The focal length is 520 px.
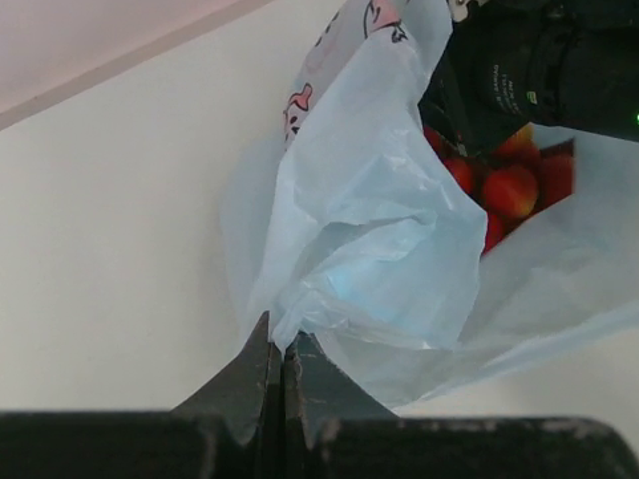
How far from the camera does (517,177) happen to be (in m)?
0.36

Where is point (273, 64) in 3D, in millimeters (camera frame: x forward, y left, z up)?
(507, 46, 169)

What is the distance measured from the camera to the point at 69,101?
0.51 m

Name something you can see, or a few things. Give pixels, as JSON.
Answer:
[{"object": "plastic bag", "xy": [377, 243]}]

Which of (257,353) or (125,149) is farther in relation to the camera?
(125,149)

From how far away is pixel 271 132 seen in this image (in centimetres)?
47.4

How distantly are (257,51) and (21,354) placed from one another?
0.35 m

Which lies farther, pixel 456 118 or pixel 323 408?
pixel 456 118

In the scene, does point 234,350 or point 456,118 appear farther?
point 234,350

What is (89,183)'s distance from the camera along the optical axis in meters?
0.47

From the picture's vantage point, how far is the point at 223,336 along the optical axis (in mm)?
404

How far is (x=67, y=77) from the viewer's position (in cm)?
52.6

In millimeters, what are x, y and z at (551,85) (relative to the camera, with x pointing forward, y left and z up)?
(252, -109, 72)

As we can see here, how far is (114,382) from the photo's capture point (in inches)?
15.53

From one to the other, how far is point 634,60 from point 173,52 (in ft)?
1.40

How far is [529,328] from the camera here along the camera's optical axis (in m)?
0.37

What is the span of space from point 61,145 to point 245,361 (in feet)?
1.52

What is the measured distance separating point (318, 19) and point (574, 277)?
34.3 centimetres
